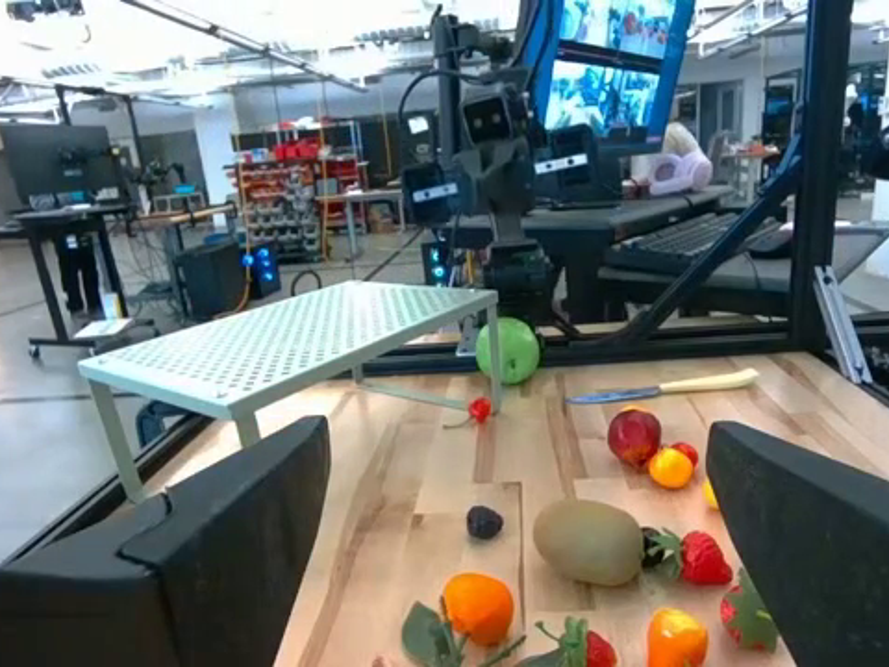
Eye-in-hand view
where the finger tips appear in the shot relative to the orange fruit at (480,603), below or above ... above
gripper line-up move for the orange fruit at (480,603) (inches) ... 0 left / 8 down
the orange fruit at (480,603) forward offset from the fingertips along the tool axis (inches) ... 7
